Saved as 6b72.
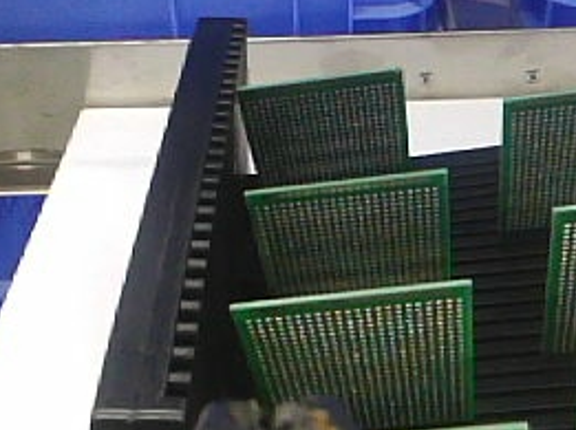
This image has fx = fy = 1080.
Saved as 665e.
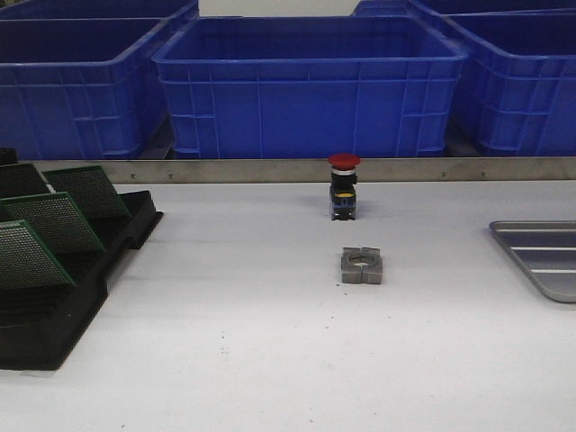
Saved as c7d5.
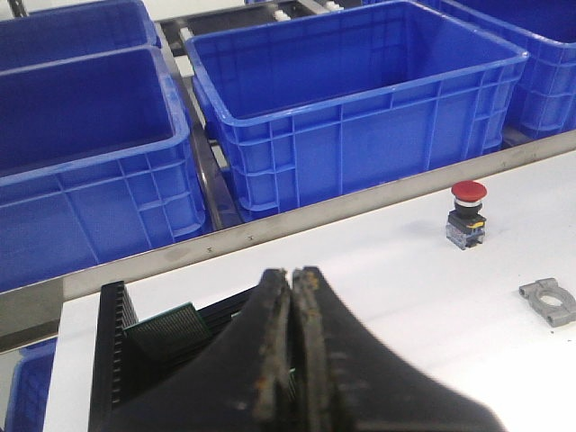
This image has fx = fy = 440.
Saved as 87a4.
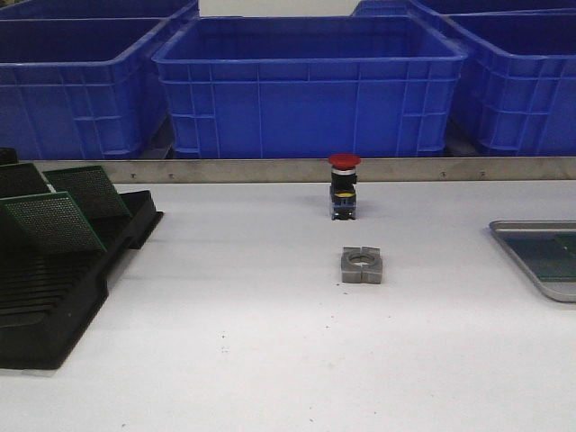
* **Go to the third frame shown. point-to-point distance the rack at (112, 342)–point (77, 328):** 17.7 cm
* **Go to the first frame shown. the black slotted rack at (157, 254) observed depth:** 29.1 cm
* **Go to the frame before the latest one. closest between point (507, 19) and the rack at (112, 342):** the rack at (112, 342)
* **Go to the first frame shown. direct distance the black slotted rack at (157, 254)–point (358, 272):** 8.3 cm
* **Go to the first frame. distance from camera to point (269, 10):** 56.7 cm
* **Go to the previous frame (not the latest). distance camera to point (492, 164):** 66.1 cm
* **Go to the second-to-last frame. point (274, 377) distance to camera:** 6.3 cm
